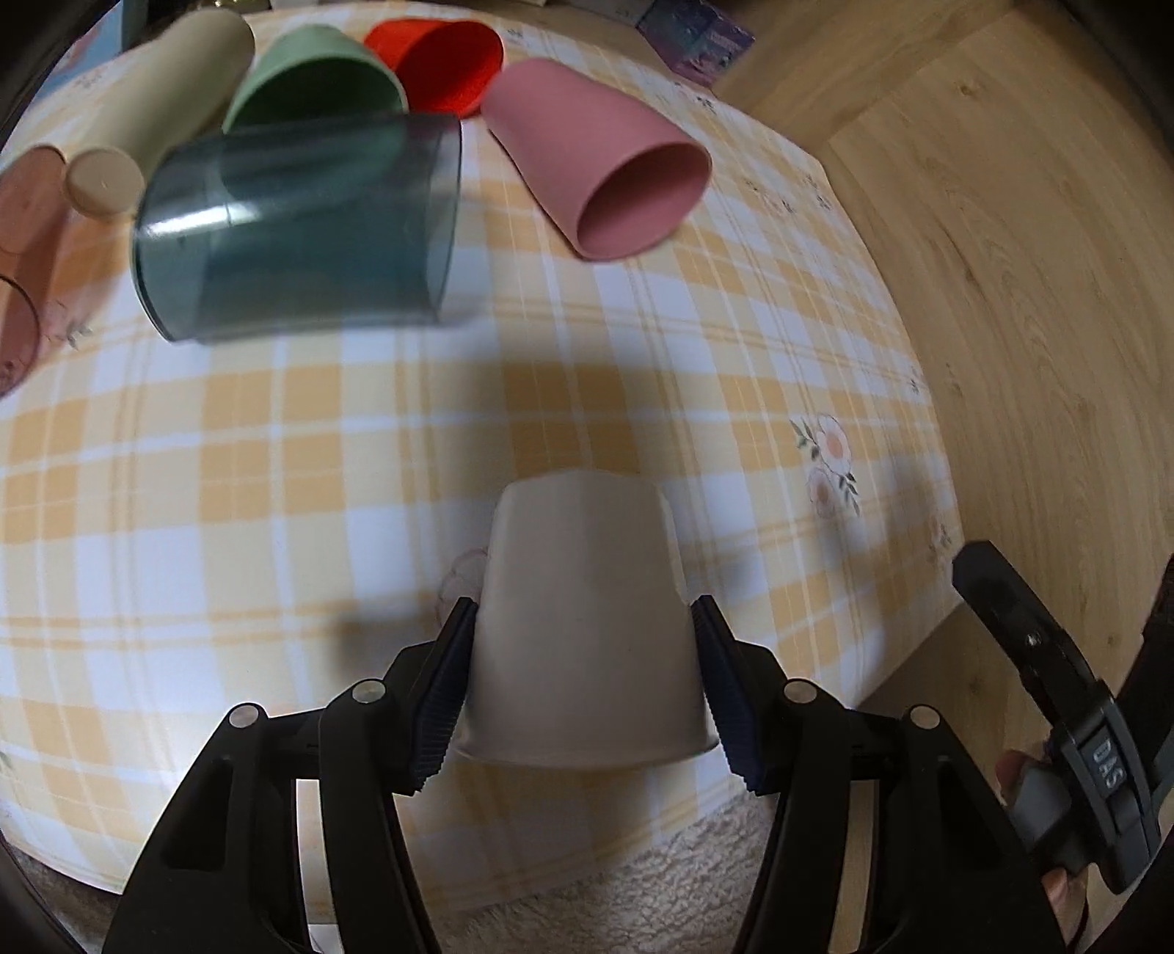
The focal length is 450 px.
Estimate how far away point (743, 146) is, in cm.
33.2
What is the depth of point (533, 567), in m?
0.100
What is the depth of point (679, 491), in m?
0.177
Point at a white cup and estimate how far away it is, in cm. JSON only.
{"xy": [585, 674], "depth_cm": 8.5}
